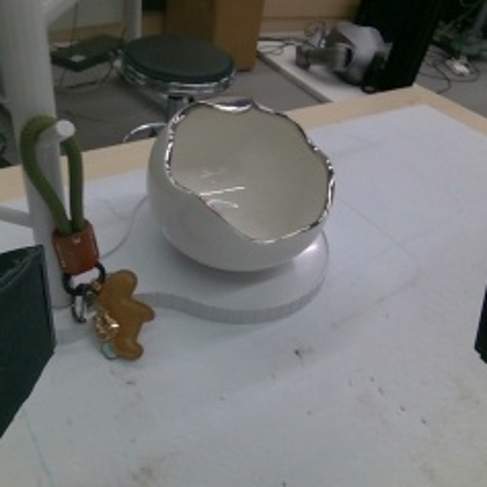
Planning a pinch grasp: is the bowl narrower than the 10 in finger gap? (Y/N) Y
